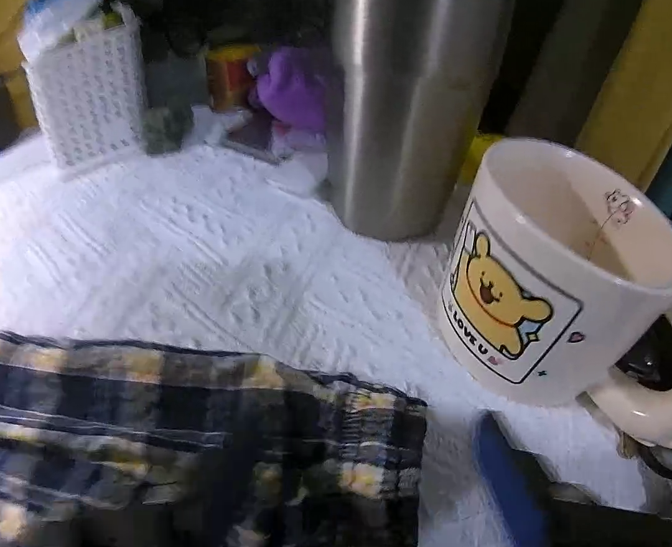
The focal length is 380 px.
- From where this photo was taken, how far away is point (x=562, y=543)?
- Depth: 51 mm.
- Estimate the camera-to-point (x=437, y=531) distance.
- Depth: 99 mm.
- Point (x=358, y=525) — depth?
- The depth is 96 mm.
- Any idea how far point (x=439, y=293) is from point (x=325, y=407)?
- Estimated: 79 mm.
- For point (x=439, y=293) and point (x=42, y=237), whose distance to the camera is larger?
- Point (x=42, y=237) is further away.
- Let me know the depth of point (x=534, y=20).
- Around 346 mm.
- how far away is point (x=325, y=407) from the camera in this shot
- Depth: 125 mm.
